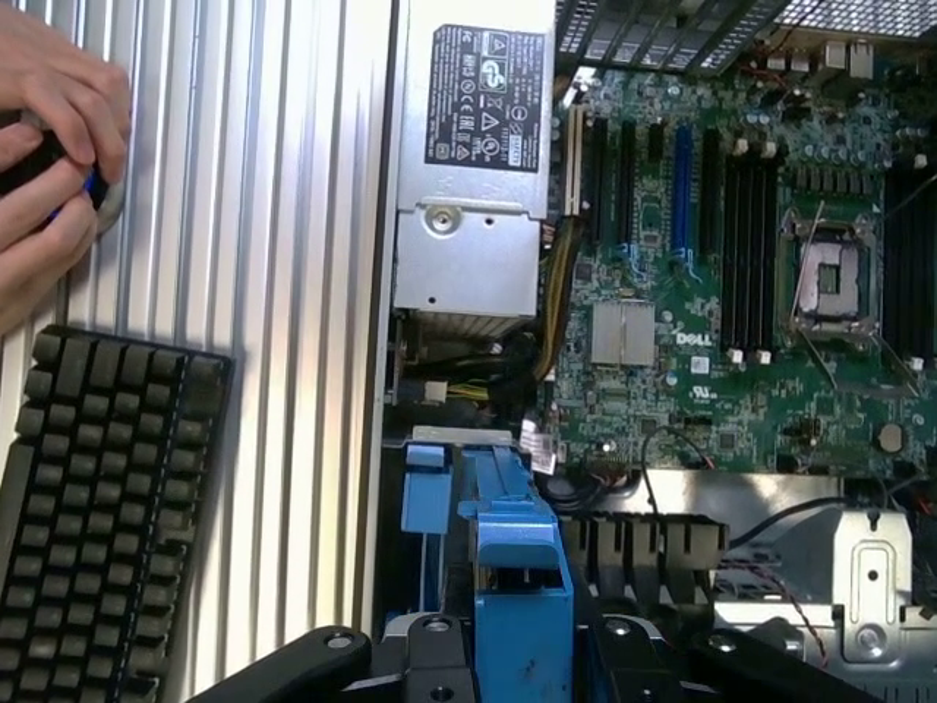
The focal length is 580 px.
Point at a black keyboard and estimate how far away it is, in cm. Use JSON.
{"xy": [119, 425], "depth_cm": 36.0}
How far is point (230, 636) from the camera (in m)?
0.399
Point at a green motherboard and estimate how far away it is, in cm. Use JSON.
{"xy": [817, 384], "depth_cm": 41.1}
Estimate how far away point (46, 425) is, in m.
0.361
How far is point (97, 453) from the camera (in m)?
0.364
